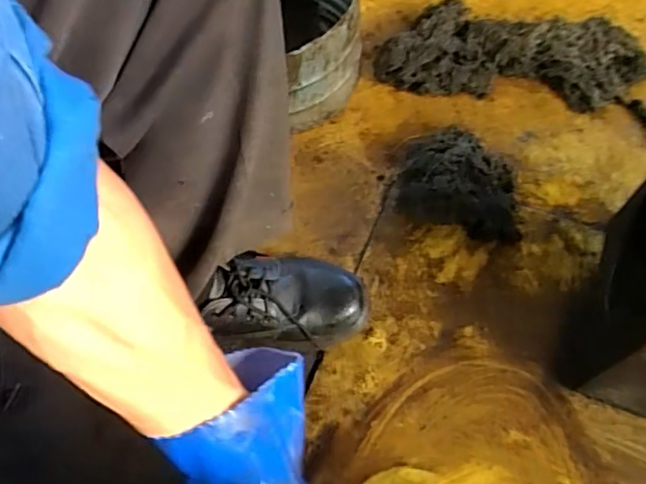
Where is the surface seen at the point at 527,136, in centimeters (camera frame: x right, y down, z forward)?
(28.2, -14.5, 78.2)

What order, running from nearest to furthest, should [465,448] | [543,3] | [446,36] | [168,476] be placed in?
[465,448]
[168,476]
[446,36]
[543,3]

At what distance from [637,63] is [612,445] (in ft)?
1.721

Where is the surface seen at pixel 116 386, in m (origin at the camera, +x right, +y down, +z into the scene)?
(-0.126, 0.088, 0.345)

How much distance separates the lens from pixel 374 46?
891 millimetres

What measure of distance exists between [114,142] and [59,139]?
5.73 inches

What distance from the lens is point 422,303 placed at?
67.5 centimetres

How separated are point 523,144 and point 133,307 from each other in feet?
2.030

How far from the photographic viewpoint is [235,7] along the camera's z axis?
1.146 ft

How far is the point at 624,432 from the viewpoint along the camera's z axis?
0.603 metres

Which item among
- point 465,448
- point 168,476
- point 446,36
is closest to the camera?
point 465,448

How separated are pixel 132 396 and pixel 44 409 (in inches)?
15.19

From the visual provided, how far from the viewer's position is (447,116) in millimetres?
805

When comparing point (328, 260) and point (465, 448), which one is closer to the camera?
point (465, 448)

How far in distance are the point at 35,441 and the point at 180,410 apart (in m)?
0.391

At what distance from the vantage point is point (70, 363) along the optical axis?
32.9 cm

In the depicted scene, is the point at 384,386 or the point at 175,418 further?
the point at 384,386

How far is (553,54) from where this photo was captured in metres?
0.798

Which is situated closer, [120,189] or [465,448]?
[120,189]

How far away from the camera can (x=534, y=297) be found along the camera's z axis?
66.6 centimetres

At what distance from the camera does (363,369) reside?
2.115ft

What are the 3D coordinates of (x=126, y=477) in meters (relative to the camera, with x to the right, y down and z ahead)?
(-0.236, 0.282, 0.678)

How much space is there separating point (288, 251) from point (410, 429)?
0.261 meters
